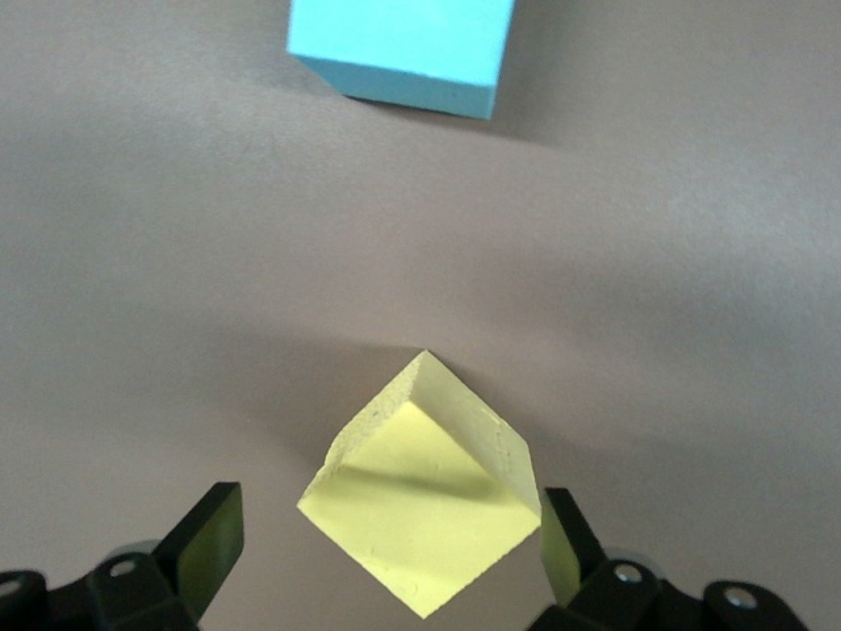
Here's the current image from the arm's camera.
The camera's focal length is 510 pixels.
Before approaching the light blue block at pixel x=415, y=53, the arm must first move 0 in to the right and 5 in up.
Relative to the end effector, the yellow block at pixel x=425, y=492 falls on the right.
